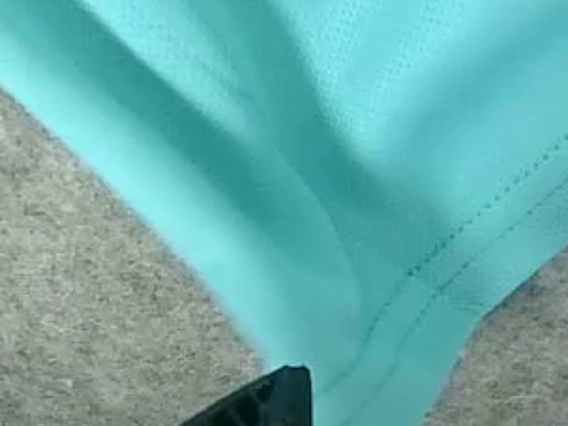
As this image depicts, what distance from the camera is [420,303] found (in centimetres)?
18.3

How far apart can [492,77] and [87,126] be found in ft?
0.269

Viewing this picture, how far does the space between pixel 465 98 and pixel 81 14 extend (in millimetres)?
75

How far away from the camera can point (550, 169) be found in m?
0.164

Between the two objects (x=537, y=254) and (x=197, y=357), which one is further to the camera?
(x=197, y=357)

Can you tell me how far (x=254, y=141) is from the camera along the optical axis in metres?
0.173

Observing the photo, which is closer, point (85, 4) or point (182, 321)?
point (85, 4)

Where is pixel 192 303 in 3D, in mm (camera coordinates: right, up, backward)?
(-21, -20, -193)

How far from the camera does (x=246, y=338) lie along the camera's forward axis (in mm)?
195

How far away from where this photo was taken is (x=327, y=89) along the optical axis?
166mm

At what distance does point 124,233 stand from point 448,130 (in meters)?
0.074

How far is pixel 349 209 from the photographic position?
17.6 centimetres

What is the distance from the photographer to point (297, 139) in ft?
0.563

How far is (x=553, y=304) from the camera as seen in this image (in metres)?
0.177

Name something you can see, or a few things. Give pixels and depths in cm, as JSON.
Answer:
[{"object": "teal shirt", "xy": [364, 29], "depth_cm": 15.9}]

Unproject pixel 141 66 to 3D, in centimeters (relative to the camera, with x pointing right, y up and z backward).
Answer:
(-2.8, 2.9, -17.1)

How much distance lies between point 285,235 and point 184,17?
0.048 metres

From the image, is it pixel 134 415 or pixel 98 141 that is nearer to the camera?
pixel 98 141
